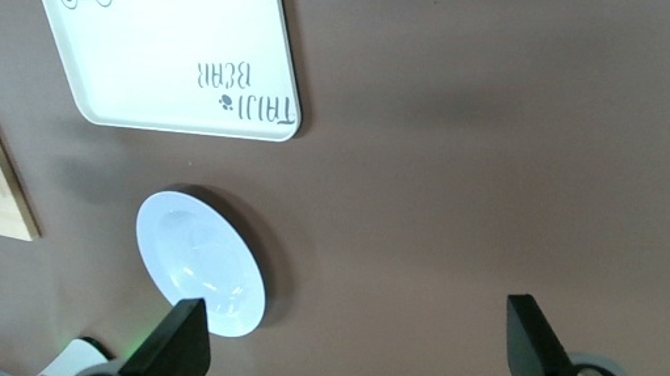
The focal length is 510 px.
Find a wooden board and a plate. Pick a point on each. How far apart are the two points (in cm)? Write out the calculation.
Wooden board: pixel (0, 211), depth ≈ 92.5 cm
Plate: pixel (196, 257), depth ≈ 69.4 cm
Offset in the image plane ≈ 45.2 cm
Depth offset = 92.5 − 69.4 = 23.1 cm
Total distance = √(offset in the image plane² + depth offset²) = √(45.2² + 23.1²) = 50.8 cm
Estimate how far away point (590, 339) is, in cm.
47.1
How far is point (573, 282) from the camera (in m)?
0.46
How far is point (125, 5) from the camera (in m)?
0.60
